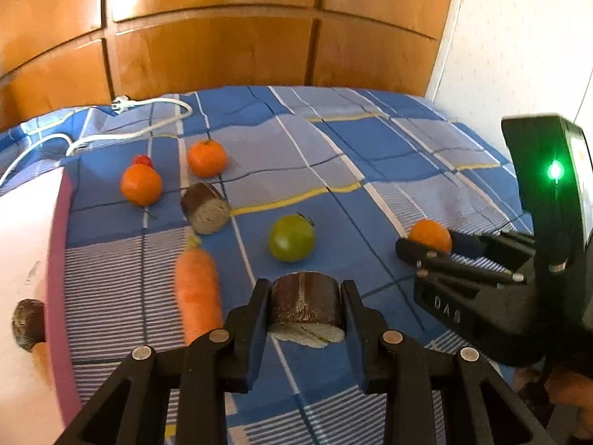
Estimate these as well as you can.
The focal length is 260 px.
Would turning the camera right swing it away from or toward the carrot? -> Away from
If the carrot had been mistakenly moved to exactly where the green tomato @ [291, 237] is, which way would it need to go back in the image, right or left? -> Left
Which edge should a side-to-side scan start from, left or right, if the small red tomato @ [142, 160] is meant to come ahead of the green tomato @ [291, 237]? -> Left
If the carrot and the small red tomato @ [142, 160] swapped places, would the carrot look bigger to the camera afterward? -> No
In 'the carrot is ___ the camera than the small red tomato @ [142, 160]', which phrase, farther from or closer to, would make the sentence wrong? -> Farther from
